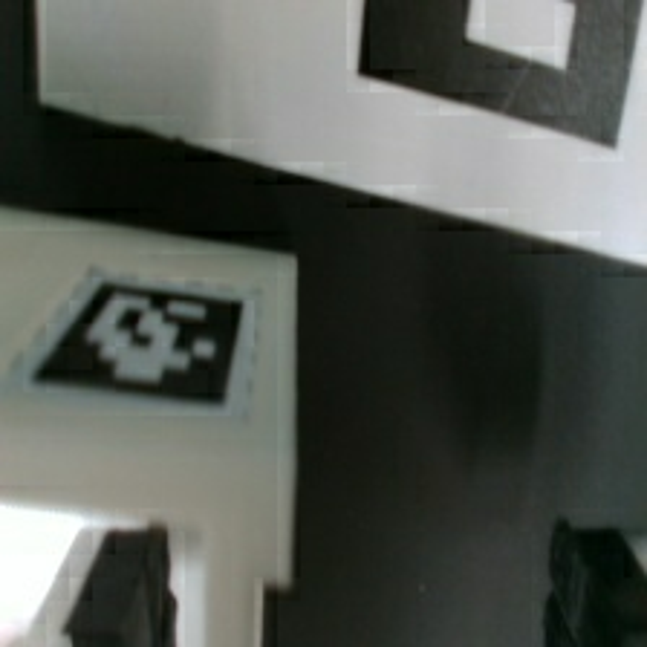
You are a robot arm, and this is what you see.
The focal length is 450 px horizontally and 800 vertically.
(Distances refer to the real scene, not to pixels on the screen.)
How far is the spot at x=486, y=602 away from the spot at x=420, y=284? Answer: 0.045 m
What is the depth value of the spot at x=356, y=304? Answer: 0.088 m
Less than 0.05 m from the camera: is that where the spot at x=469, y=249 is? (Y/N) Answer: N
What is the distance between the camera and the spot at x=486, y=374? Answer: 0.092 m
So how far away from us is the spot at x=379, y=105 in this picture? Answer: 0.081 m
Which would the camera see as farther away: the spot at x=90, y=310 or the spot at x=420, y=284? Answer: The spot at x=420, y=284
